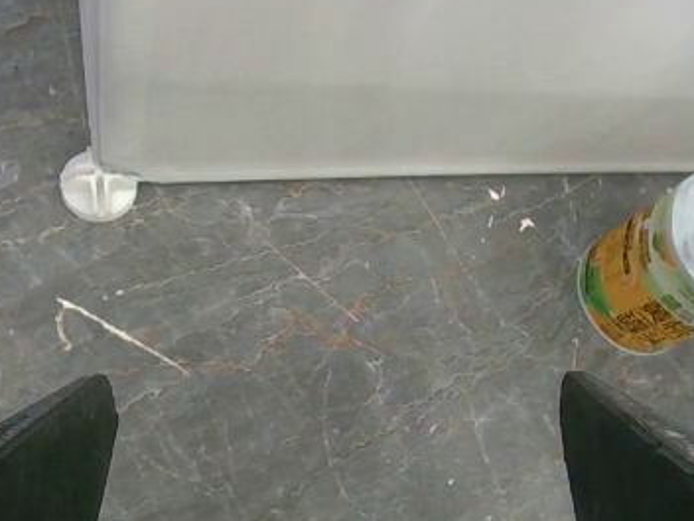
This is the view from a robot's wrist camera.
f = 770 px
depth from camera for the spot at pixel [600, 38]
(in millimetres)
320
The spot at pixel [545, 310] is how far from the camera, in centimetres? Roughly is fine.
43
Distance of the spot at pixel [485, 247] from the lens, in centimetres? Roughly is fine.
43
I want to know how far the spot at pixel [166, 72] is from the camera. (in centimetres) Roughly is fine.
29
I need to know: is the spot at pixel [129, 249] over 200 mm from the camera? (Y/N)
Y
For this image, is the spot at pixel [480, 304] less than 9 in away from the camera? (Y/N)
N
